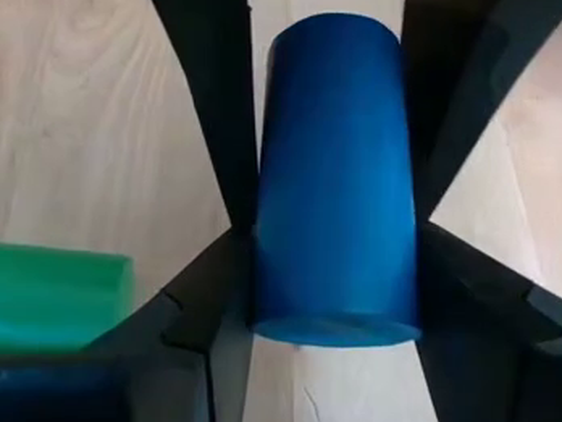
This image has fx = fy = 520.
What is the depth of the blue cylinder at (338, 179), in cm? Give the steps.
Real span ≈ 2.8 cm
Endpoints: (261, 183), (411, 177)
Span in pixels = √((411 - 261)² + (183 - 177)²) = 150 px
Distance from the camera = focal length × real span / span in pixels = 520 × 2.8 / 150 = 9.7 cm
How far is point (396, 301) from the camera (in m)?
0.083
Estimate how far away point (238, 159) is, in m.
0.100
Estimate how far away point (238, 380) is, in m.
0.079
